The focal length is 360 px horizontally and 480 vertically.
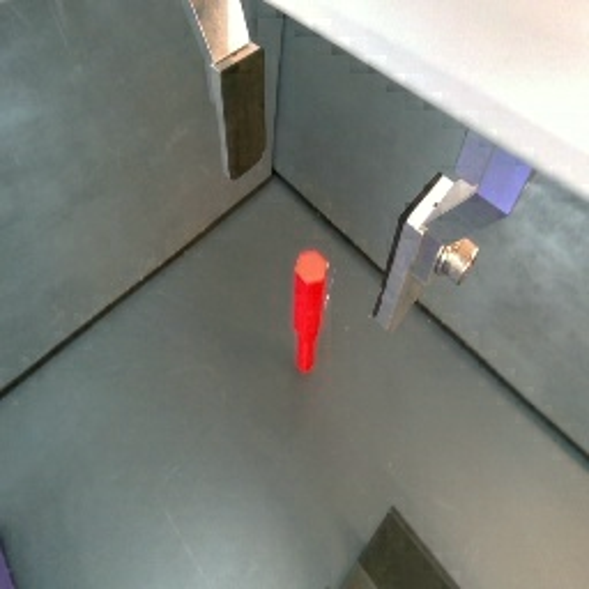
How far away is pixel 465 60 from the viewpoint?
66 mm

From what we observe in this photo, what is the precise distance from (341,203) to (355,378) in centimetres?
15.2

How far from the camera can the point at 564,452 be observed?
0.290 metres

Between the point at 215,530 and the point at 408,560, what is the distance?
0.134 metres

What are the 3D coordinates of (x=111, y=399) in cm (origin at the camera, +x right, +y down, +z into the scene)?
(-15.1, 6.6, 30.8)

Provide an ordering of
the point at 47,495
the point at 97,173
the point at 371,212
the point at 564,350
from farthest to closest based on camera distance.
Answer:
the point at 371,212 → the point at 97,173 → the point at 564,350 → the point at 47,495

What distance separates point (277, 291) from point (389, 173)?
14.5cm

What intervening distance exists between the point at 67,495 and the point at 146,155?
0.237m

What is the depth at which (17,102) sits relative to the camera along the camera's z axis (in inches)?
11.87

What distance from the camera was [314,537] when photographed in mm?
260

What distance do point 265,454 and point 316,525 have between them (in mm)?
56

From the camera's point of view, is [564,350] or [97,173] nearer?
[564,350]

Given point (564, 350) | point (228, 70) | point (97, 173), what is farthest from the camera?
point (97, 173)

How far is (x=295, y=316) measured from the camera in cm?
27.3

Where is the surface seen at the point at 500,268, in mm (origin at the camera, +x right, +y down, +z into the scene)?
(188, -19, 316)

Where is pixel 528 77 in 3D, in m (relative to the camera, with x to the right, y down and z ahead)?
(0.042, -0.029, 0.062)

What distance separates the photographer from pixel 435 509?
0.270 meters

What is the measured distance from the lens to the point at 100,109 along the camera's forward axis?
1.095ft

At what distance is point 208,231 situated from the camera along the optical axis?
0.403 metres

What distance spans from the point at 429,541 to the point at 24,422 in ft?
1.080

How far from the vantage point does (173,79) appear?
0.367 metres

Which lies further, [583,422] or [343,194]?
[343,194]
